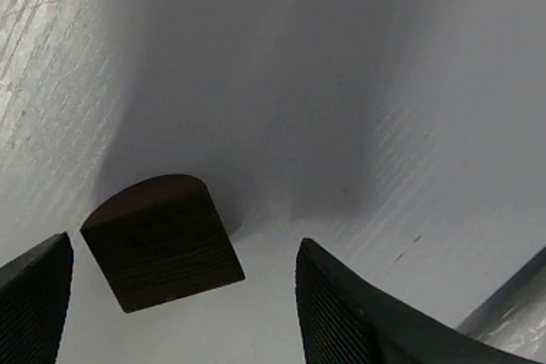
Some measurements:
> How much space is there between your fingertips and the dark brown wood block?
0.7 cm
